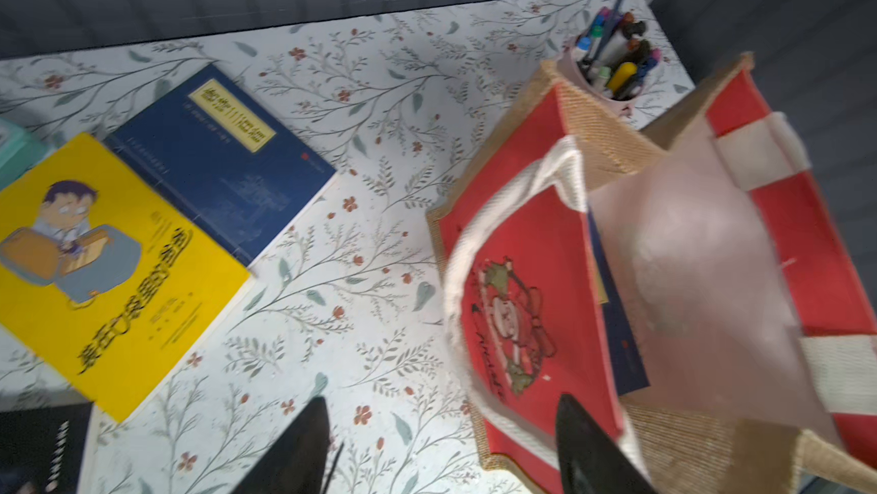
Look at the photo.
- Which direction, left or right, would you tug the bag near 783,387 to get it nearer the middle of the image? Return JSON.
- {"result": "left"}
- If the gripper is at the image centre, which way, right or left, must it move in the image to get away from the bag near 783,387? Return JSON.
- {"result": "left"}
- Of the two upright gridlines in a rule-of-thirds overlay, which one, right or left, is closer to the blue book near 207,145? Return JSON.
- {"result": "left"}
